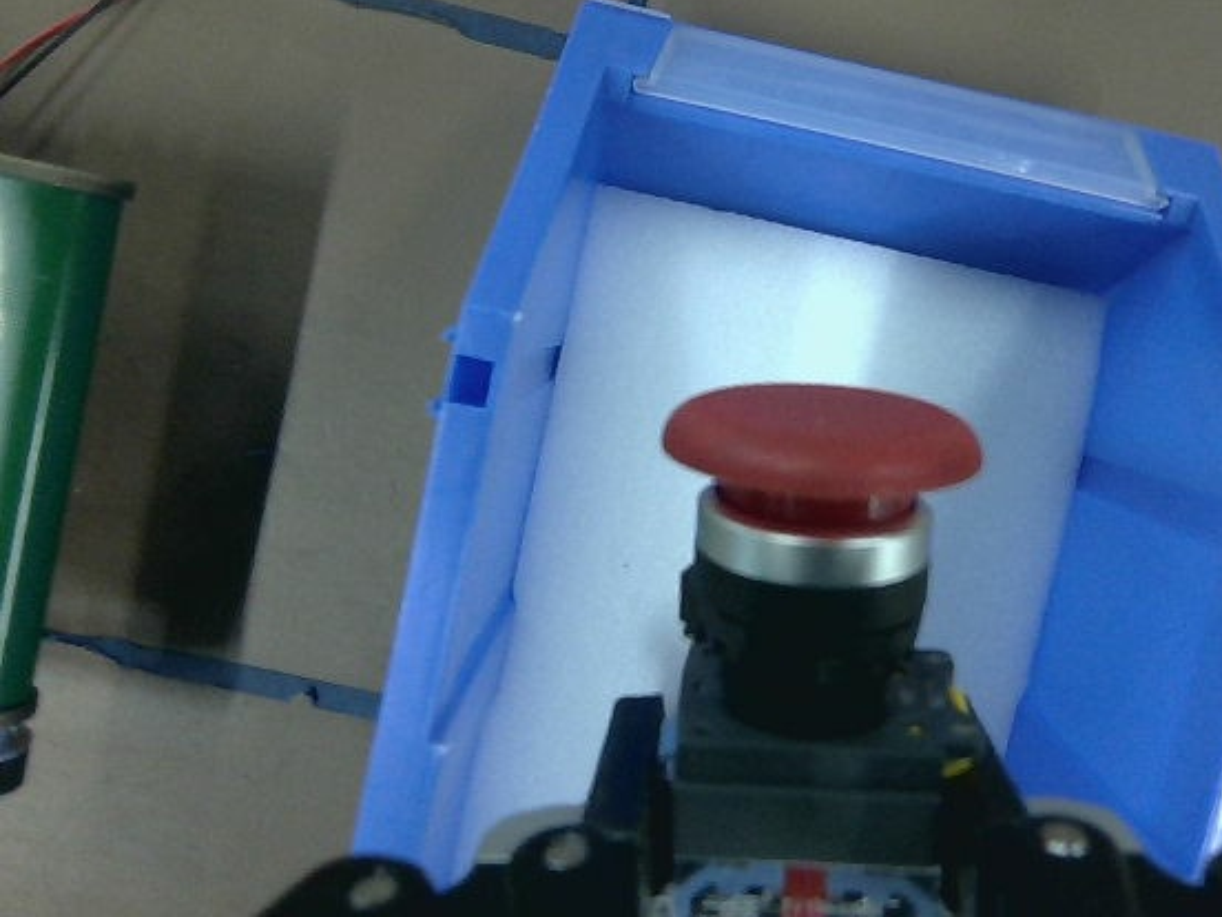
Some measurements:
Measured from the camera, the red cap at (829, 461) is 12.9 centimetres away.
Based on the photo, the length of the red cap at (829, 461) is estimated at 4.2 centimetres.
